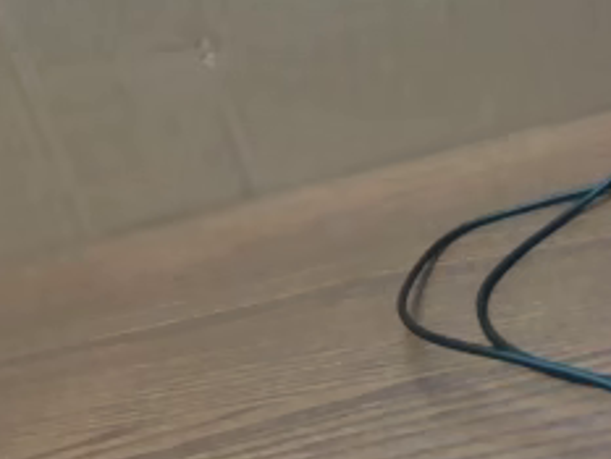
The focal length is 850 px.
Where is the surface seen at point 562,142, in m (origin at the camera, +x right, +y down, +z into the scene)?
(0.169, -0.057, 0.575)

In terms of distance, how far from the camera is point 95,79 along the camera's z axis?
632mm

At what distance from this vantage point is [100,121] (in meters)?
0.647

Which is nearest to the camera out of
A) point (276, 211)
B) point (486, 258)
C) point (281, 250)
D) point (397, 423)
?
point (397, 423)

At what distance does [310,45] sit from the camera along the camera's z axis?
1.976 feet

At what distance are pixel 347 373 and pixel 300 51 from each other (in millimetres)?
268

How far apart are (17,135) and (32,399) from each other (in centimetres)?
24.9

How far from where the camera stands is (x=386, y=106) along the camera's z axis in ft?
2.023

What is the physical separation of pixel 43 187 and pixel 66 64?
108 mm

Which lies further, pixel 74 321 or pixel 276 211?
pixel 276 211

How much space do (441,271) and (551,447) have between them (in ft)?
0.501

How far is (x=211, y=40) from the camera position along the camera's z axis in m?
0.609

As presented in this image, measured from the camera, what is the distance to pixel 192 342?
499 millimetres

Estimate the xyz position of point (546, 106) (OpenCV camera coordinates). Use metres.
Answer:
(0.167, -0.086, 0.604)

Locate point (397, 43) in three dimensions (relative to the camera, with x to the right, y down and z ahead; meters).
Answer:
(0.063, -0.129, 0.595)

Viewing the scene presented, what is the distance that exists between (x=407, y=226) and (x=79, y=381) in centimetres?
22.3

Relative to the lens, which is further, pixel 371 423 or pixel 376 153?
pixel 376 153

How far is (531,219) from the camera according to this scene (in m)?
0.502

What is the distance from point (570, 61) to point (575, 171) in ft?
0.310

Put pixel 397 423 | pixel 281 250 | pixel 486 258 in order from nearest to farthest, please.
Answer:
1. pixel 397 423
2. pixel 486 258
3. pixel 281 250

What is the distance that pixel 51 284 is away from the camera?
63.8cm

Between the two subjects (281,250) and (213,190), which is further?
(213,190)

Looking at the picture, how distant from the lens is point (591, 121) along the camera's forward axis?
0.589 metres
